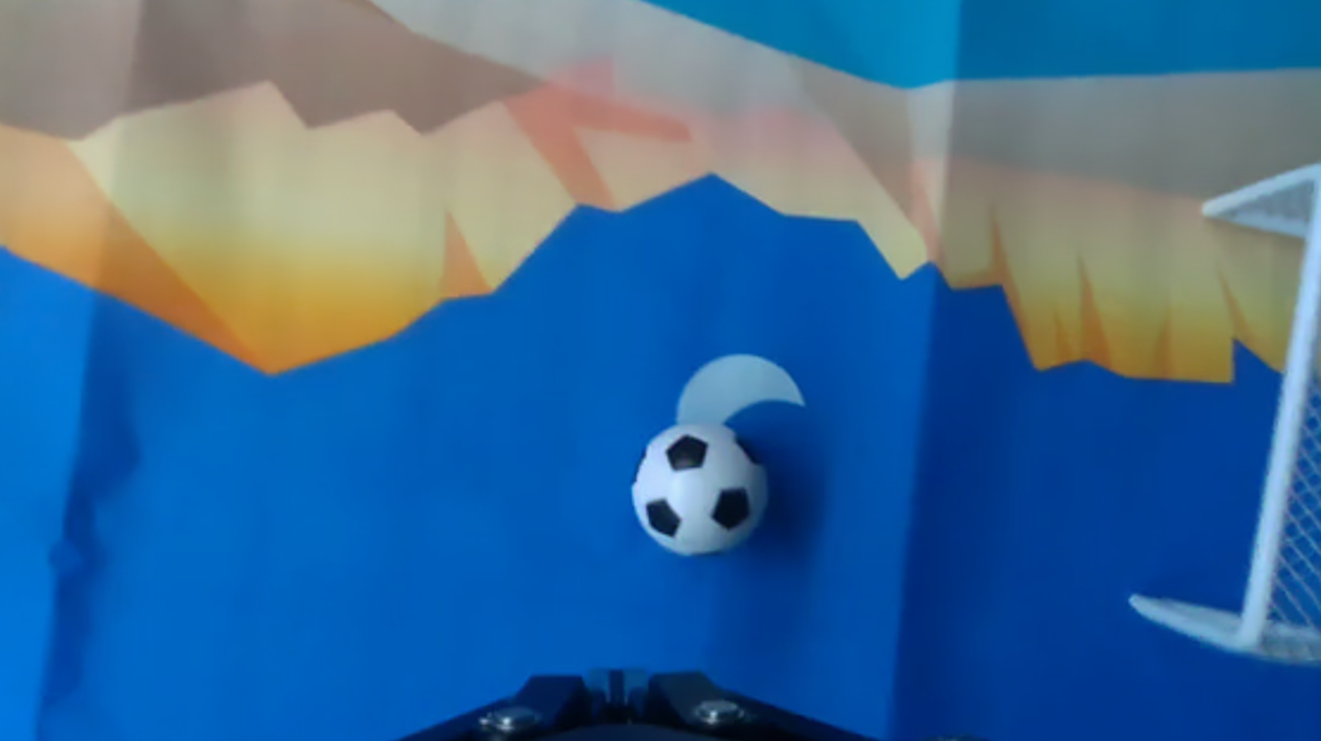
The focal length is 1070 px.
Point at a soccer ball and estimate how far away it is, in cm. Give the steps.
Position in the image: (702, 480)
Edge pixels: (633, 490), (766, 490)
Apparent size = 766 − 633 = 133 px
Physical size ≈ 3.5 cm
Distance = focal length × physical size ÷ apparent size = 1070 × 3.5 ÷ 133 = 28.2 cm
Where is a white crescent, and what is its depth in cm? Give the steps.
Position in the image: (737, 381)
Edge pixels: (680, 400), (787, 375)
Apparent size = √((787 − 680)² + (400 − 375)²) = 110 px
Physical size ≈ 3.1 cm
Distance = focal length × physical size ÷ apparent size = 1070 × 3.1 ÷ 110 = 30.2 cm
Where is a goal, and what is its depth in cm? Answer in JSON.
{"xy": [1312, 618], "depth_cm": 29.8}
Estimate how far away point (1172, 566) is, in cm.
29.9
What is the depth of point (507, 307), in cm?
30.2
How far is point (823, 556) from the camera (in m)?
0.299
